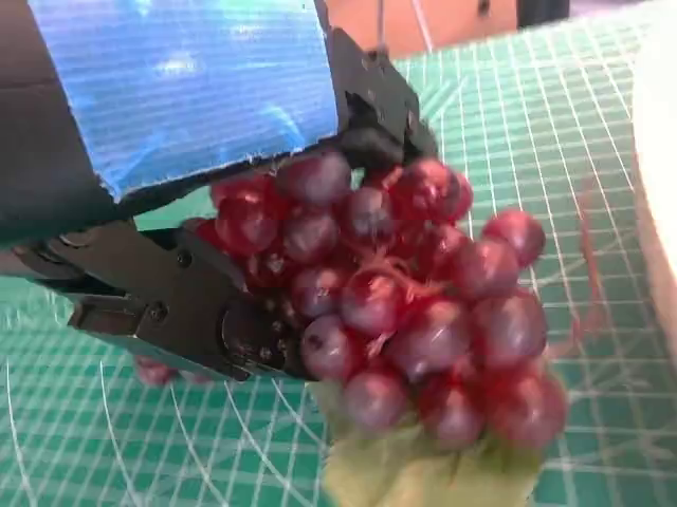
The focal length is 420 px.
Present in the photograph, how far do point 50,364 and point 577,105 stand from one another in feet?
0.912

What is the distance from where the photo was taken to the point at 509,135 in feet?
0.649

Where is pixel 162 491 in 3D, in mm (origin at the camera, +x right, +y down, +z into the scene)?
(-58, 78, 136)

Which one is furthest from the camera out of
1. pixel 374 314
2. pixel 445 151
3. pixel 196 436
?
pixel 445 151

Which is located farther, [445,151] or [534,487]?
[445,151]

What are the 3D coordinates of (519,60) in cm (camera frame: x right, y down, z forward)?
(10.5, -11.3, 23.7)

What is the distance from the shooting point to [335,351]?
0.319 feet

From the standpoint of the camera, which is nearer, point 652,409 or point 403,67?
point 652,409

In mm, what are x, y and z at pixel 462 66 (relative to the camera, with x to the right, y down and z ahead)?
(77, -116, 251)

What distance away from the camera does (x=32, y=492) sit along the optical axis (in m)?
0.151

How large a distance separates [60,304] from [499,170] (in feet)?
0.755

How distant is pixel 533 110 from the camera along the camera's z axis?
205 mm

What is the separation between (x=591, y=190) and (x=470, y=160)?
5.3cm

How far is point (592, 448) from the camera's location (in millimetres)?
108

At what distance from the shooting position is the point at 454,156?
0.199 meters

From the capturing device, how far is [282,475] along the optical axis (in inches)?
5.02

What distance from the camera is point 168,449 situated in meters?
0.145

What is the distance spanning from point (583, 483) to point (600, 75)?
7.65 inches

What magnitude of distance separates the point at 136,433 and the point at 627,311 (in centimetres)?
17.4

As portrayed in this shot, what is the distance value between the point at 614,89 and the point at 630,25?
6.2cm

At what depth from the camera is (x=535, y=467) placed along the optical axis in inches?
4.09

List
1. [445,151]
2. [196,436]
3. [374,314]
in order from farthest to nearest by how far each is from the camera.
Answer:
[445,151]
[196,436]
[374,314]

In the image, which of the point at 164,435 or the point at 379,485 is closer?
the point at 379,485
